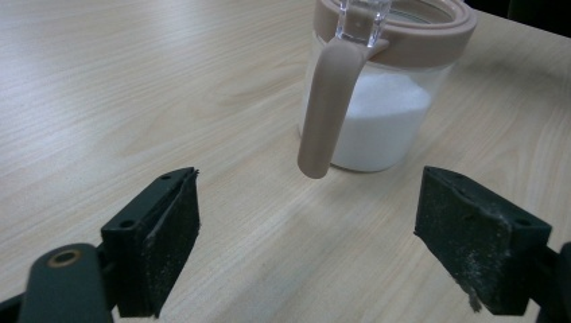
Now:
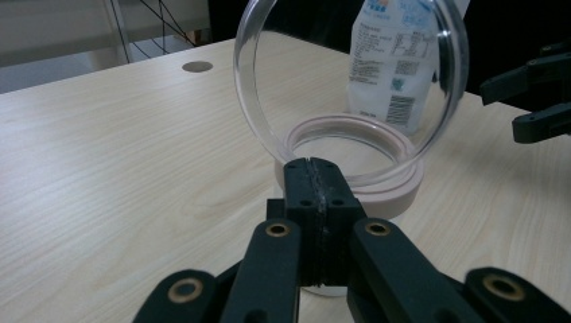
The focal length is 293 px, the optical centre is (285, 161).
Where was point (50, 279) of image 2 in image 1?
[77, 146]
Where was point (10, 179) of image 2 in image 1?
[23, 63]
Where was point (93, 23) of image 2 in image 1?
out of view
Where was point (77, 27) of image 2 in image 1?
out of view
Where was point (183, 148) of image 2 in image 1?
[201, 47]
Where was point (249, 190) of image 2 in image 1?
[272, 85]
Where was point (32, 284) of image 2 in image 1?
[61, 149]
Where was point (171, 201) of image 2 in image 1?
[192, 90]
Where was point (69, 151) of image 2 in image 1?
[81, 43]
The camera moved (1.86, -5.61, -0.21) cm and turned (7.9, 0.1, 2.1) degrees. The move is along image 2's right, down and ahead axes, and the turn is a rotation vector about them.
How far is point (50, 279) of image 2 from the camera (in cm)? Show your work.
In image 1: (77, 146)
Lens distortion: small
With the camera's turn undone = (77, 146) rotated by (-7.9, -0.1, -2.1) degrees = (76, 194)
Disparity in y = 194 - 279 = -85 px
Pixels from centre = 194 - 161 = 33 px
Depth = (focal length * move down - pixels from centre * move ahead) / disparity = (293 * (-5.61) - 33 * (-0.21)) / (-85) = (-1643.73 - (-6.93)) / (-85) = -1636.8 / (-85) = 19.3 cm
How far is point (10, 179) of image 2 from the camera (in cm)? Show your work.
In image 1: (23, 63)
Lens distortion: small
With the camera's turn undone = (23, 63) rotated by (-7.9, -0.1, -2.1) degrees = (28, 115)
Disparity in y = 115 - 179 = -64 px
Pixels from centre = 115 - 161 = -46 px
Depth = (focal length * move down - pixels from centre * move ahead) / disparity = (293 * (-5.61) - (-46) * (-0.21)) / (-64) = (-1643.73 - 9.66) / (-64) = -1653.39 / (-64) = 25.8 cm
